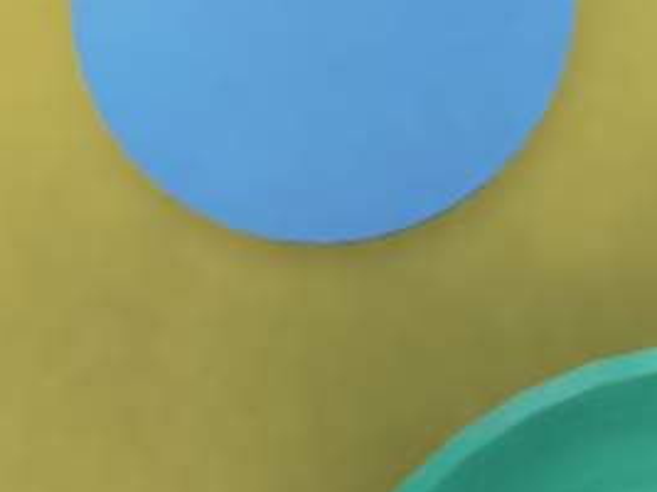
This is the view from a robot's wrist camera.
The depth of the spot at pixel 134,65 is nineteen centimetres.
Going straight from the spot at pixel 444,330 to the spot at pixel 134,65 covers seven centimetres.
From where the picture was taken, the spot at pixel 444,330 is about eighteen centimetres away.
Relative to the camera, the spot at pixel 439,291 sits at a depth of eighteen centimetres.
